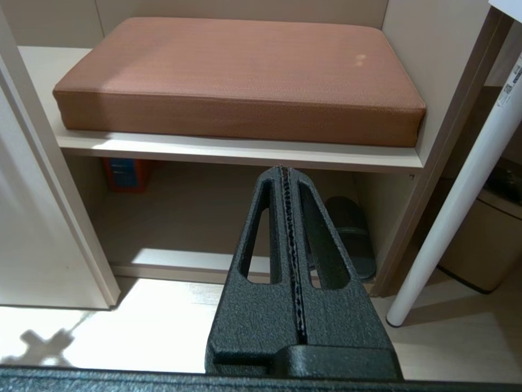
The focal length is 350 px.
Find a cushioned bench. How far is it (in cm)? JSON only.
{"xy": [247, 70], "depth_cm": 68.9}
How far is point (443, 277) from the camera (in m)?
0.939
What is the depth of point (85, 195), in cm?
93.5
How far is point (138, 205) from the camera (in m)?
1.039
